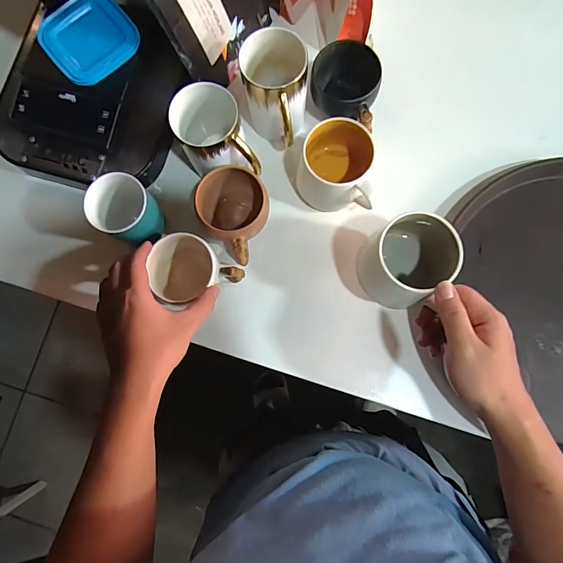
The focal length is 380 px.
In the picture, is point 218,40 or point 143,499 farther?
point 218,40

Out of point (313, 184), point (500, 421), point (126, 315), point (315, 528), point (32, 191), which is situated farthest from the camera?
point (32, 191)

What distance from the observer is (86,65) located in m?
0.45

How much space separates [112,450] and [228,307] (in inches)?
7.63

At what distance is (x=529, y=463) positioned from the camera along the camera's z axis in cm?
29.6

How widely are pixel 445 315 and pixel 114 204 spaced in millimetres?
370

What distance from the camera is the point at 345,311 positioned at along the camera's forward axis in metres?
0.46

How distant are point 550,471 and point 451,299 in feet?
0.49

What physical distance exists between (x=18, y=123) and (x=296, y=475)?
1.664 feet

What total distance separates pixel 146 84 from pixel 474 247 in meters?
0.45

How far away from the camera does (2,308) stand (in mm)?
1460

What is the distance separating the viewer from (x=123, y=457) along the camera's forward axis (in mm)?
318

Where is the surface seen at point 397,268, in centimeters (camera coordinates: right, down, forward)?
(12.8, -1.4, 41.6)

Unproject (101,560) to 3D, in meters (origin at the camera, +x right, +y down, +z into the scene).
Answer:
(-0.142, 0.220, 0.294)

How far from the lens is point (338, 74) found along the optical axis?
0.47 metres

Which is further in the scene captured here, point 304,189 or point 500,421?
point 304,189

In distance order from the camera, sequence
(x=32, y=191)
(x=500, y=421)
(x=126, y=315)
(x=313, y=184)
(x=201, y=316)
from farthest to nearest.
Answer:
(x=32, y=191) > (x=313, y=184) > (x=201, y=316) > (x=126, y=315) > (x=500, y=421)

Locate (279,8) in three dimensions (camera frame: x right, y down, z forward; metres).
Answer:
(-0.003, -0.356, 0.503)

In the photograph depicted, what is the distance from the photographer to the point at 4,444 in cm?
136.6

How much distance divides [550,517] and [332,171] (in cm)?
40.3

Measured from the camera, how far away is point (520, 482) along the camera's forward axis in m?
0.30

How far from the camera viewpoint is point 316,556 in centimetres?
23.6

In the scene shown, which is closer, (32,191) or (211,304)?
(211,304)
